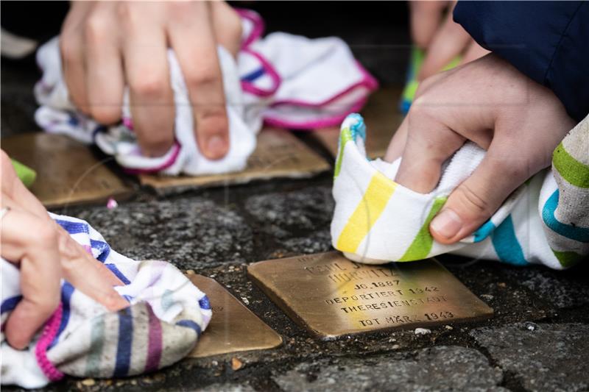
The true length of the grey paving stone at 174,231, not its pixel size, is 9.1 centimetres.
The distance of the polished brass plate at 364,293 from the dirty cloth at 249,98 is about 21.9 centimetres.
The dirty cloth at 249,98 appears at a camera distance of 76.3 centimetres.
